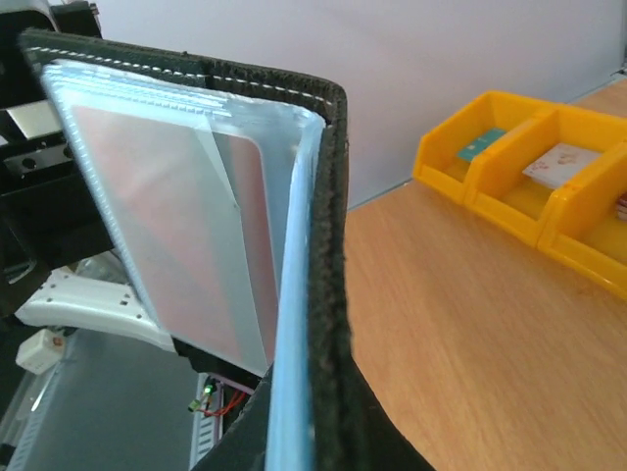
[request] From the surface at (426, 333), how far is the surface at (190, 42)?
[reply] 51.3cm
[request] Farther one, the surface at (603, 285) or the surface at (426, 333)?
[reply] The surface at (426, 333)
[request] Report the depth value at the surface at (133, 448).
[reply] 53.8cm
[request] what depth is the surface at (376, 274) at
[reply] 56.1cm
